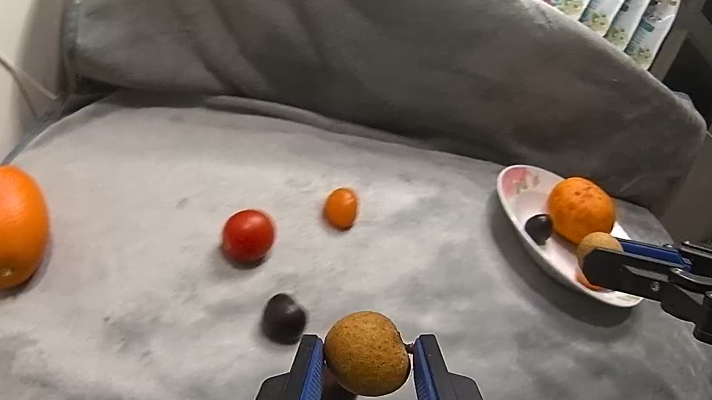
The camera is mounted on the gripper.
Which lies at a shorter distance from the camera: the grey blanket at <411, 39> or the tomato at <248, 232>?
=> The tomato
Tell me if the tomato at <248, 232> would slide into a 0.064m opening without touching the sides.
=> Yes
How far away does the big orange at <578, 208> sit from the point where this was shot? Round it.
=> ~30cm
